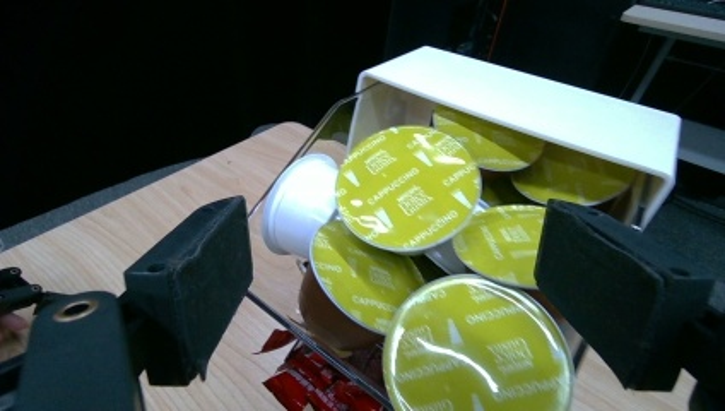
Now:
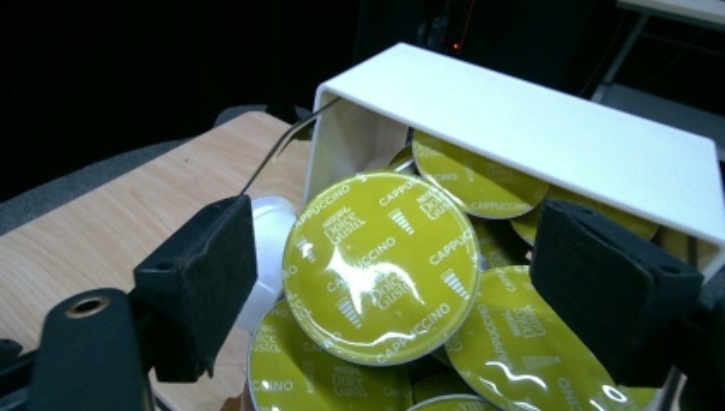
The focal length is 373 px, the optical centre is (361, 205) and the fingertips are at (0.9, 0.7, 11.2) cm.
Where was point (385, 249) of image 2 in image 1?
[411, 176]
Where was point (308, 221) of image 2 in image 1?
[354, 159]
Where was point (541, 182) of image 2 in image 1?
[537, 144]
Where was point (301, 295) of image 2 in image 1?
[349, 207]
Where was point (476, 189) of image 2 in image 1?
[482, 149]
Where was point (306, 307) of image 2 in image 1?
[352, 215]
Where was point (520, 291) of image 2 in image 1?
[514, 219]
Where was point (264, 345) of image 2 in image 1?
[320, 243]
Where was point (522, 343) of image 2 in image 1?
[511, 244]
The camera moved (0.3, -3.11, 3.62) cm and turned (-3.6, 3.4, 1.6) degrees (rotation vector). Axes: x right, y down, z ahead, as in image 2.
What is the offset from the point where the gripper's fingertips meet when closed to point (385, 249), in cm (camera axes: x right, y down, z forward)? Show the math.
Match in image 1: (411, 176)
Lens distortion: small
Without the rotation = (411, 176) rotated by (3.6, -3.4, -1.6) degrees = (388, 151)
Shift in y = 151 − 249 = -98 px
Pixels from centre = 151 − 205 = -54 px
Depth = (focal length × move down − pixels from centre × move ahead) ÷ shift = (373 × (-3.11) − (-54) × 3.62) ÷ (-98) = (-1160.03 − (-195.48)) ÷ (-98) = -964.55 ÷ (-98) = 9.8 cm
Right of the camera = (x − centre x) × depth ÷ focal length = (385 − 361) × 9.8 ÷ 373 = 0.6 cm
Down from the camera = (y − centre y) × depth ÷ focal length = (249 − 205) × 9.8 ÷ 373 = 1.2 cm
From the fingertips = (right, down, depth) − fingertips = (0.6, 1.2, 9.8) − (0.9, 0.7, 11.2) = (-0.3, 0.5, -1.4) cm
Between the fingers? yes
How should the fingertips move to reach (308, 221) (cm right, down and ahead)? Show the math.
Match in image 1: (354, 159)
Lens distortion: small
Without the rotation = (354, 159) rotated by (3.6, -3.4, -1.6) degrees = (330, 135)
Shift in y = 135 − 221 = -86 px
Pixels from centre = 135 − 205 = -70 px
Depth = (focal length × move down − pixels from centre × move ahead) ÷ shift = (373 × (-3.11) − (-70) × 3.62) ÷ (-86) = (-1160.03 − (-253.4)) ÷ (-86) = -906.63 ÷ (-86) = 10.5 cm
Right of the camera = (x − centre x) × depth ÷ focal length = (308 − 361) × 10.5 ÷ 373 = -1.5 cm
Down from the camera = (y − centre y) × depth ÷ focal length = (221 − 205) × 10.5 ÷ 373 = 0.5 cm
From the fingertips = (right, down, depth) − fingertips = (-1.5, 0.5, 10.5) − (0.9, 0.7, 11.2) = (-2.4, -0.2, -0.7) cm
Between the fingers? maybe
